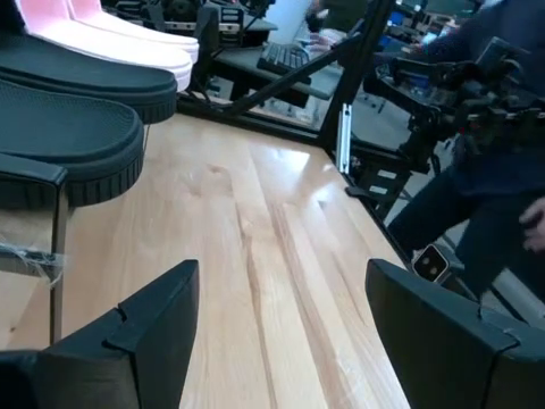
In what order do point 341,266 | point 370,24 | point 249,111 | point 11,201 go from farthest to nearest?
point 249,111
point 370,24
point 341,266
point 11,201

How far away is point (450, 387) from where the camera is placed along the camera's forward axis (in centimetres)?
7.1

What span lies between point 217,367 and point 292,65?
3.161 feet

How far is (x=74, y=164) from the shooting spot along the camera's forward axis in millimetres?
137

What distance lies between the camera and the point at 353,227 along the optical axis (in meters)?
0.563

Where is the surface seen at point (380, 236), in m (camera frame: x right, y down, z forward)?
(0.163, 0.049, 0.565)

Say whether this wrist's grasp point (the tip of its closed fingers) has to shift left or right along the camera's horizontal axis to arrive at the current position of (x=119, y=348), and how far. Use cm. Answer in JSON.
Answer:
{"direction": "left", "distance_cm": 2.7}

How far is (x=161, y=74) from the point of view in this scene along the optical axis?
0.843ft

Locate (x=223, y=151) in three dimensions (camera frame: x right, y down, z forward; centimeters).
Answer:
(-8.7, -9.2, 64.3)

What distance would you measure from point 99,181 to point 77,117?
4.2 cm

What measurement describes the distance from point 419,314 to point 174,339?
0.053 metres

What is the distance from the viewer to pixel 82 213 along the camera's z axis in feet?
1.265

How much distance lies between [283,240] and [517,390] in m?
0.414

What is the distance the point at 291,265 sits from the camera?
1.411ft

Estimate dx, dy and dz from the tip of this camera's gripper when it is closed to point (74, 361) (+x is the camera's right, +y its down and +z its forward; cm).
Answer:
(-2.7, -0.1, -6.8)

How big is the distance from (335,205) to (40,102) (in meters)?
0.491

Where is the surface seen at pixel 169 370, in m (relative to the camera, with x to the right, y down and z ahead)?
(-0.022, 0.035, 0.076)

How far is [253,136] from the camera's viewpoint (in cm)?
75.5

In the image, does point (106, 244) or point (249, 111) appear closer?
point (106, 244)

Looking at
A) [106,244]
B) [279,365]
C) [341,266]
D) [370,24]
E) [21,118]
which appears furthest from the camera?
[370,24]

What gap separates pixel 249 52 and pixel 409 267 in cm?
92.3

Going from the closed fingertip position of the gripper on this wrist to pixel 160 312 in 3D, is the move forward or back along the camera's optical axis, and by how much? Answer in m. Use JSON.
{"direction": "back", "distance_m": 0.040}

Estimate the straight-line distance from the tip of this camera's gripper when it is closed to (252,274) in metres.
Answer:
0.291

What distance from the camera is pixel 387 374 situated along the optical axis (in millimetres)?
340

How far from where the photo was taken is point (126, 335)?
0.199 feet

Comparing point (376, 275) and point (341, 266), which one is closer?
point (376, 275)

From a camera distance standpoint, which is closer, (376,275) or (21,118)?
(376,275)
